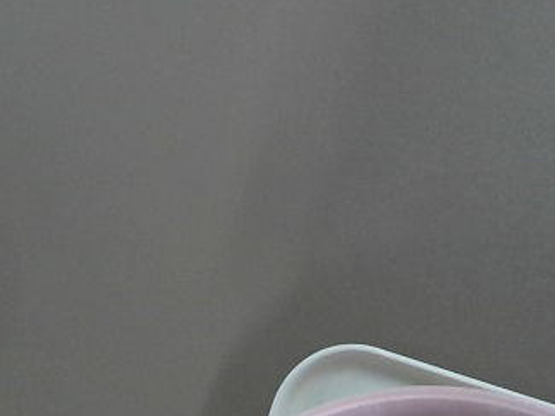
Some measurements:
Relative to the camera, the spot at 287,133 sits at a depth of 36.9 centimeters.
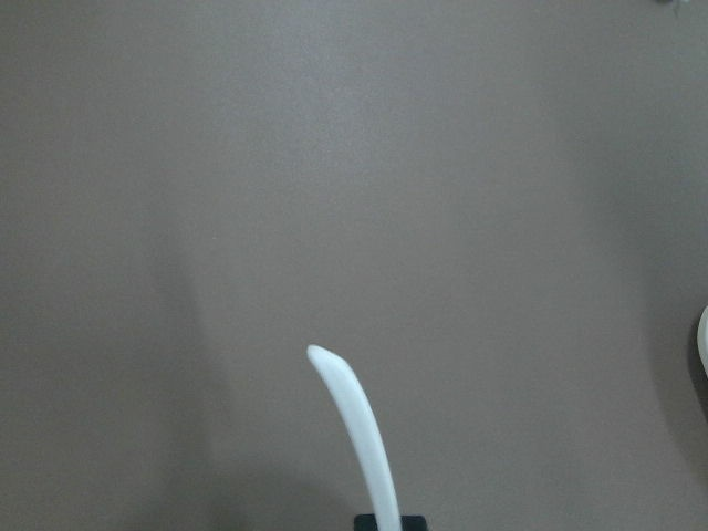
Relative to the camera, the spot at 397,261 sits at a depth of 27.9 centimeters.
